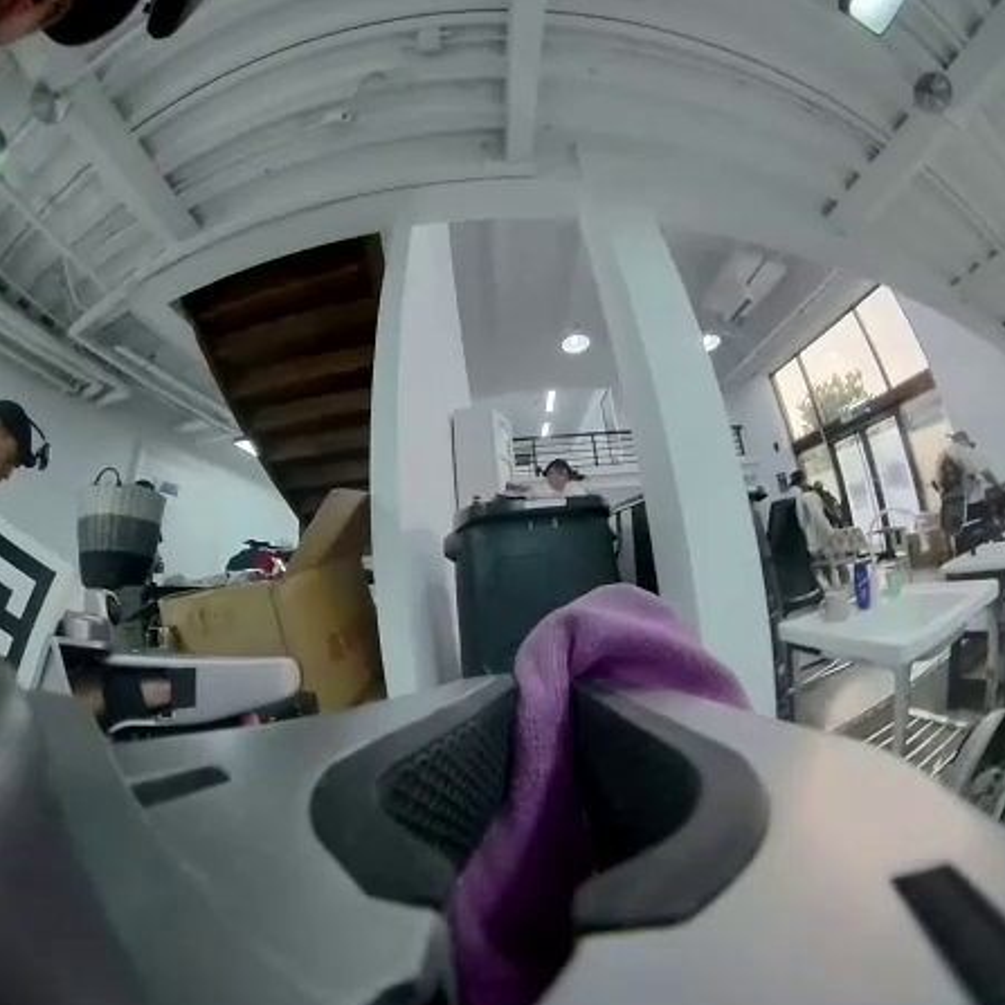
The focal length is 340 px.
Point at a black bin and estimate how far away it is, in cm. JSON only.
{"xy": [524, 556], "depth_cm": 102.3}
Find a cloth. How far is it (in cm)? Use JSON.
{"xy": [619, 637], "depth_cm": 10.6}
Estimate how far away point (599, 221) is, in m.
1.052
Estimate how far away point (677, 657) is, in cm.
10.4
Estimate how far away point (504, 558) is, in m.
1.012
